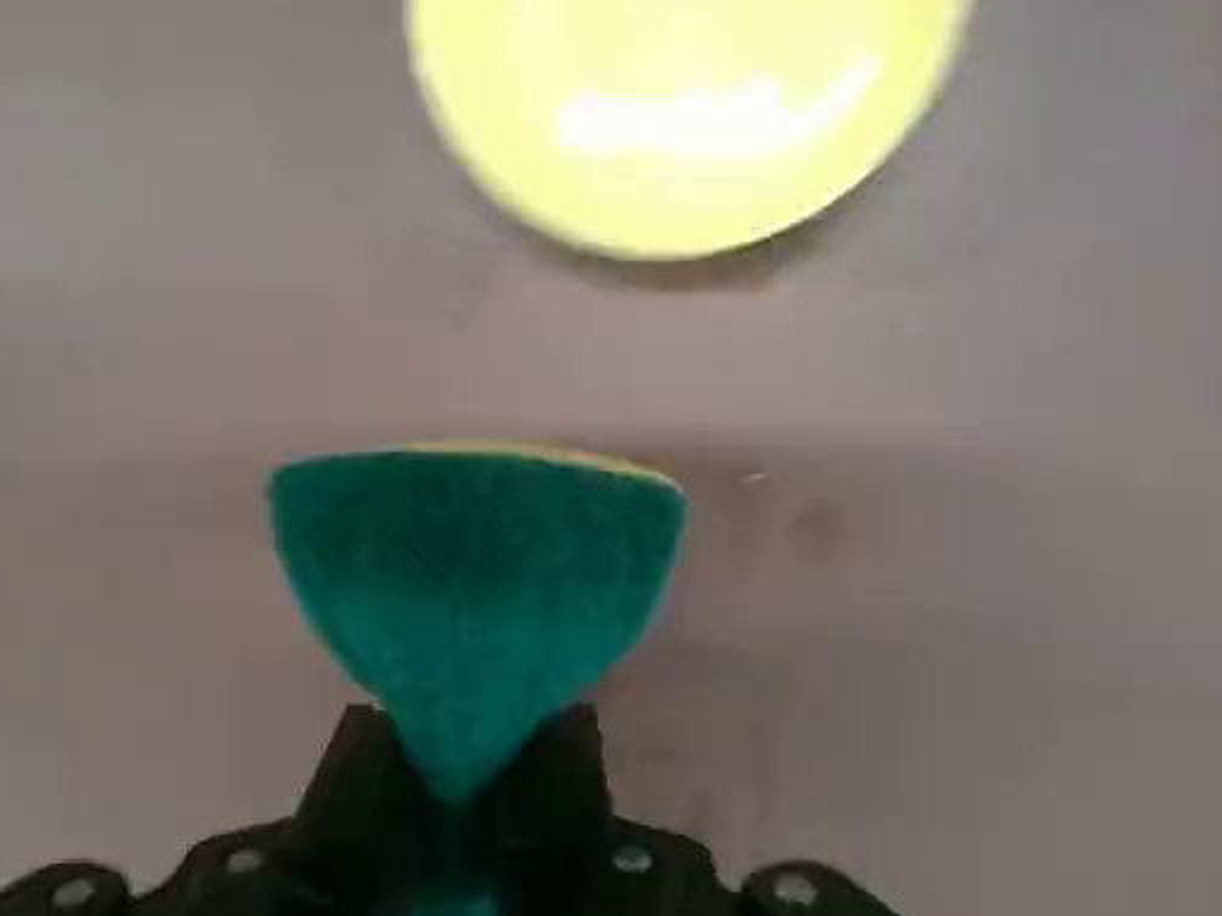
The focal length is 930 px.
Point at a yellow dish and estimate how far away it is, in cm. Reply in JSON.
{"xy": [668, 63], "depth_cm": 23.5}
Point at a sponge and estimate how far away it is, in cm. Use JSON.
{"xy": [477, 577], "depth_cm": 13.0}
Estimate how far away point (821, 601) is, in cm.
25.8
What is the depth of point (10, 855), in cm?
33.1
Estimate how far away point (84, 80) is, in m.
0.276
